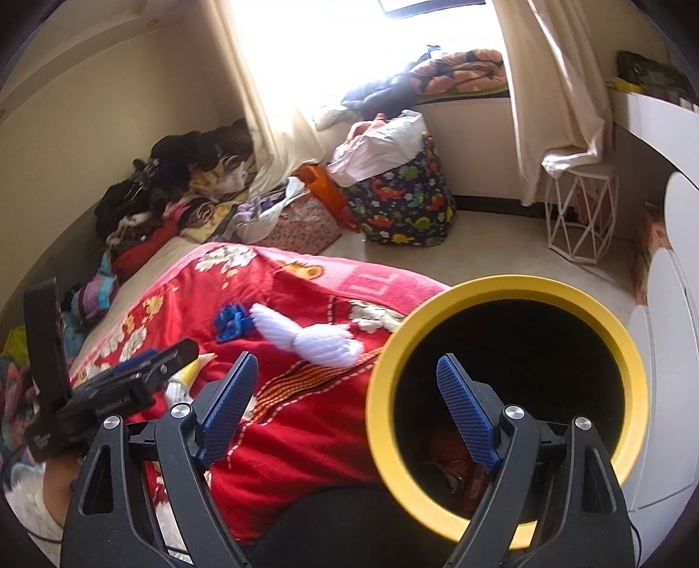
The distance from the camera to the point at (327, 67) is 1.41 meters.
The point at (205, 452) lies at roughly 0.06 meters from the camera.
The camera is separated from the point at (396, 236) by 1.27 meters.
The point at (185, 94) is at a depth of 1.73 meters.
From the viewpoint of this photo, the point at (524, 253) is 1.00 meters away.
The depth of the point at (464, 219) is 1.34 meters.
